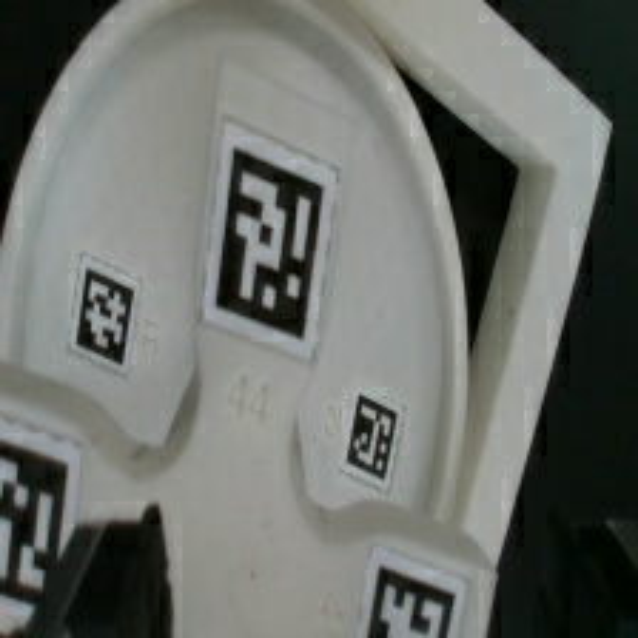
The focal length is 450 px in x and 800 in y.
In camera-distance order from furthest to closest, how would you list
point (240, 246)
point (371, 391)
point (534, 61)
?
point (371, 391) > point (534, 61) > point (240, 246)

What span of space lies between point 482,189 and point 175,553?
0.567ft

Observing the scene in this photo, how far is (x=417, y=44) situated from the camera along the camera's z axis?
0.177m

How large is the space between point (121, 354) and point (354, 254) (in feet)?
0.349

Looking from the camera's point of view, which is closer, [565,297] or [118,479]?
[118,479]

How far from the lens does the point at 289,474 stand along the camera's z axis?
101 millimetres

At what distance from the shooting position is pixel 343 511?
114 mm

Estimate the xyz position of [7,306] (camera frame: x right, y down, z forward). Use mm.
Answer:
(-127, -2, 182)

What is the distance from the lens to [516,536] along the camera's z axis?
0.237m

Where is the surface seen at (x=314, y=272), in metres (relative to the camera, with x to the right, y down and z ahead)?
(-0.002, -0.005, 0.098)

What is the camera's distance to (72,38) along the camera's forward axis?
18.9 cm

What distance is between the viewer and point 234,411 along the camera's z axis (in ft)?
0.322

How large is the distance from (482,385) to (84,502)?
166 millimetres

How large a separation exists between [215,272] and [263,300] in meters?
0.011

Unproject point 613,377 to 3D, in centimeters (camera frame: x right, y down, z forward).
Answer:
(15.1, 1.9, 23.5)

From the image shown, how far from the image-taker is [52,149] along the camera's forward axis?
180mm

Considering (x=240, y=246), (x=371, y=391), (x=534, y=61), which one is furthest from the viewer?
(x=371, y=391)

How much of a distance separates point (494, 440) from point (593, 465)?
0.266ft

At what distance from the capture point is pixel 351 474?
0.216m

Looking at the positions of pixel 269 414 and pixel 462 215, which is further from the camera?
pixel 462 215

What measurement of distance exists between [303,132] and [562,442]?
19.9 centimetres

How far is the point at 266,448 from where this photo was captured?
10.0 centimetres

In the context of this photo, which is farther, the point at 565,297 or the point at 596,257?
the point at 596,257
